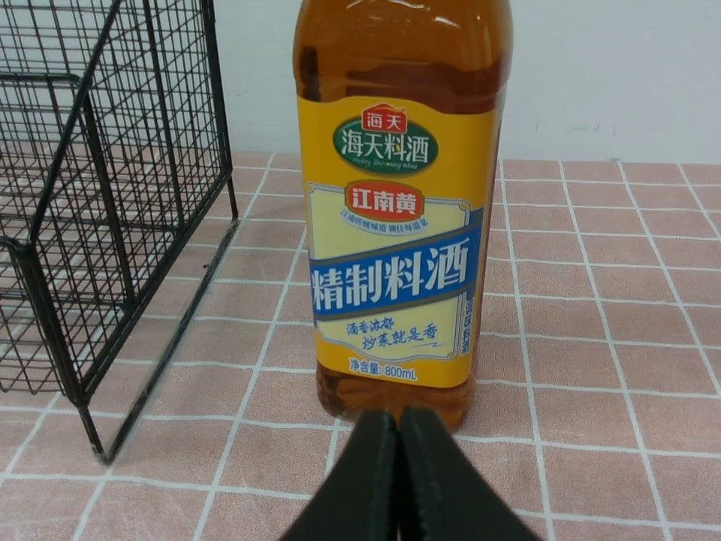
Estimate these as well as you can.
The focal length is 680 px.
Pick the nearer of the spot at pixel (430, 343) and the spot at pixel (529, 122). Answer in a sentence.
Pretty sure it's the spot at pixel (430, 343).
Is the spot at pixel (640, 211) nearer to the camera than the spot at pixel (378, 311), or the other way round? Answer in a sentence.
The nearer one is the spot at pixel (378, 311).
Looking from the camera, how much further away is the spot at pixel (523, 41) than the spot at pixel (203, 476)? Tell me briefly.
Roughly 8.6 inches.
